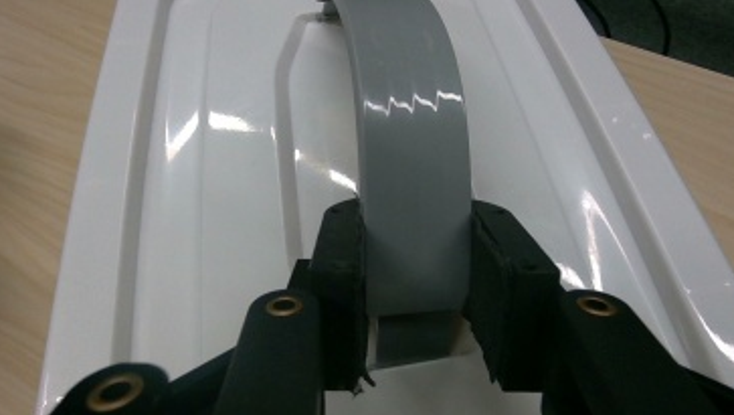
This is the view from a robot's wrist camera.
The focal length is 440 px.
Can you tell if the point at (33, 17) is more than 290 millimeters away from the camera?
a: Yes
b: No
a: Yes
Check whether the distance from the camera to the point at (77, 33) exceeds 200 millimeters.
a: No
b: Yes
b: Yes
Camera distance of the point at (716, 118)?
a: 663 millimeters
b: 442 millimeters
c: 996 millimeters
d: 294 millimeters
d: 294 millimeters
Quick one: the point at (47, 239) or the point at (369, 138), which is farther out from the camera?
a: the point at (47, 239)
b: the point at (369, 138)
a: the point at (47, 239)
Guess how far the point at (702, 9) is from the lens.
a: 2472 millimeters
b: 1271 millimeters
b: 1271 millimeters
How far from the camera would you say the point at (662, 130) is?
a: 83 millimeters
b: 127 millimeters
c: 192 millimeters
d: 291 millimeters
d: 291 millimeters
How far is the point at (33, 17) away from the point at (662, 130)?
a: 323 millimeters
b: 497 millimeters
b: 497 millimeters
